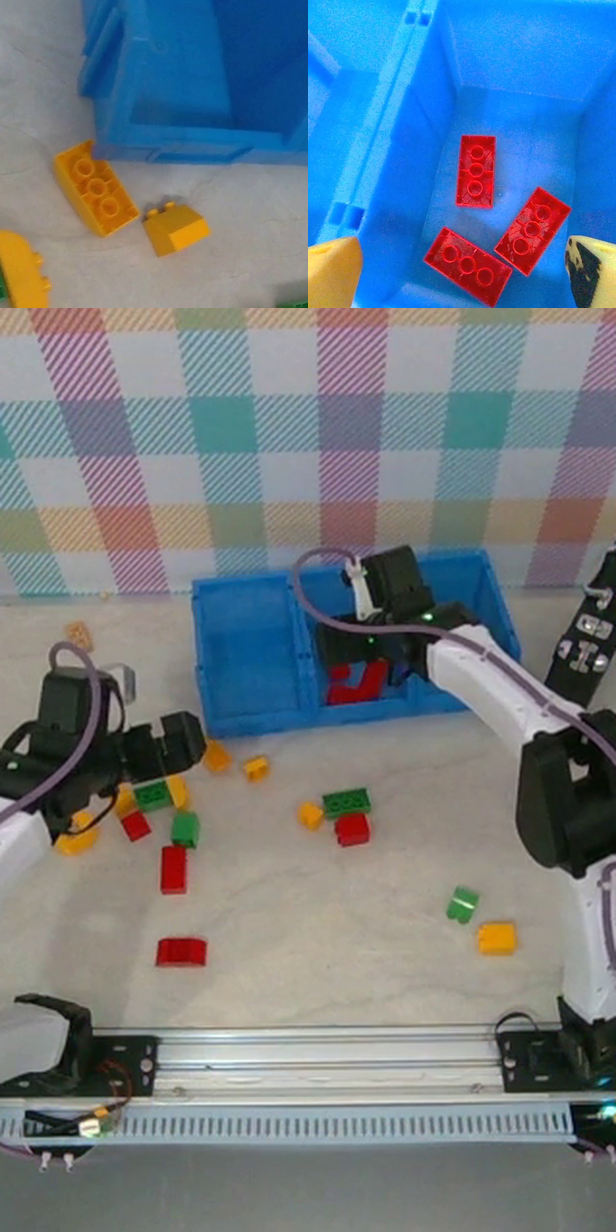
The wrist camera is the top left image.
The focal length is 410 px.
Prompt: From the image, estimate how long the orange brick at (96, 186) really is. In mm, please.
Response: 63 mm

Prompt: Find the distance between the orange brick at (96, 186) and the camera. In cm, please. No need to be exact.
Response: 28 cm

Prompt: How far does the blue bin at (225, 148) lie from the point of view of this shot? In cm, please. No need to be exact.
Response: 29 cm

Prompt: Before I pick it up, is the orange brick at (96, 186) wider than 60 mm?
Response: no

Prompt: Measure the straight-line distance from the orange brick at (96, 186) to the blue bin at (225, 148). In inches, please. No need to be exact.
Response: 4 in

